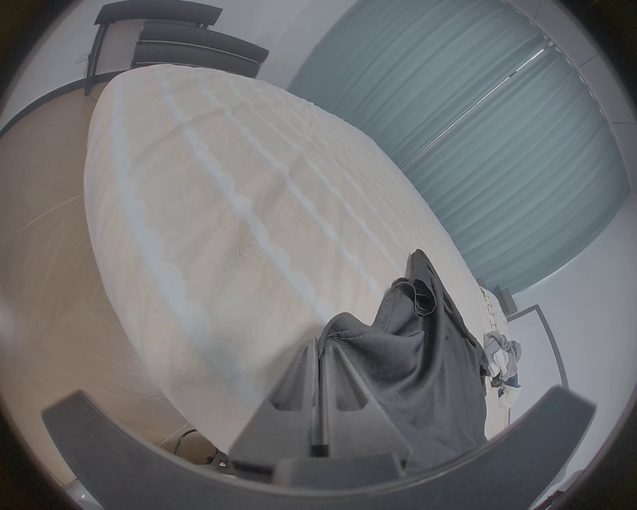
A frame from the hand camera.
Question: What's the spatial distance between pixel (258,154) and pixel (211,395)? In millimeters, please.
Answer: About 227 mm.

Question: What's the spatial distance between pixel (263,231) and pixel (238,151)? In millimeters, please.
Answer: About 108 mm.

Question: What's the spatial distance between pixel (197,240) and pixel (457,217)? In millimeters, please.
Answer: About 1788 mm.

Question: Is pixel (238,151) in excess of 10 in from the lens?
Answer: nope

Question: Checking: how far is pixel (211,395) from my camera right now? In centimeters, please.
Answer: Roughly 6.9 cm.

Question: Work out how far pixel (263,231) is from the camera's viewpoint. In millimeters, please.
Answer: Looks like 137 mm.

